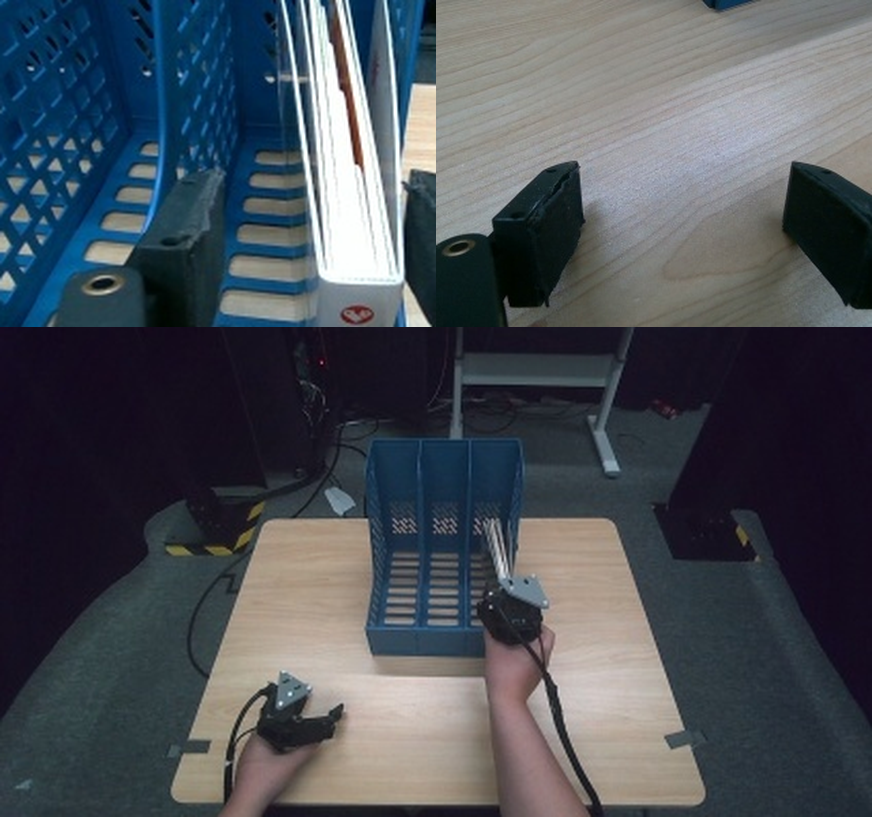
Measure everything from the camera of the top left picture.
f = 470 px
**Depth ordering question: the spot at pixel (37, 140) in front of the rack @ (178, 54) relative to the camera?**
No.

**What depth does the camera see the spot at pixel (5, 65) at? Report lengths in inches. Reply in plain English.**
The range from the camera to the spot at pixel (5, 65) is 8.4 inches.

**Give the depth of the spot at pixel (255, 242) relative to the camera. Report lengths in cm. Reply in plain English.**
The camera is separated from the spot at pixel (255, 242) by 26.5 centimetres.

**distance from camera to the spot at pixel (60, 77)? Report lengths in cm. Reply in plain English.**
The distance between the lens and the spot at pixel (60, 77) is 25.6 centimetres.

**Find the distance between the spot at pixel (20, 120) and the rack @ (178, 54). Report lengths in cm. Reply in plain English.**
The spot at pixel (20, 120) and the rack @ (178, 54) are 9.0 centimetres apart.

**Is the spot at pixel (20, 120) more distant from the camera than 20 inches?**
No.

